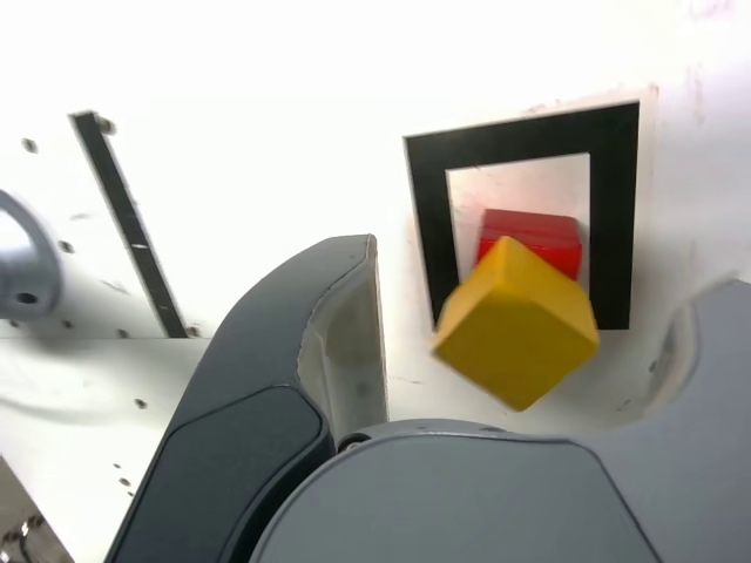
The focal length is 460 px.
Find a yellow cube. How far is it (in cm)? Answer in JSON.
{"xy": [516, 324], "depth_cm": 15.1}
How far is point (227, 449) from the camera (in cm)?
6.6
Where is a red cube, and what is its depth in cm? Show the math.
Pixel: (530, 236)
Endpoints: (480, 233), (581, 249)
Span in pixels = sqrt((581 - 480)**2 + (249 - 233)**2) = 102 px
True span ~ 3.9 cm
Depth = focal length * true span / span in pixels = 460 * 3.9 / 102 = 17.6 cm
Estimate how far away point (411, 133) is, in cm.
21.2
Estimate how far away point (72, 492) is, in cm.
46.1
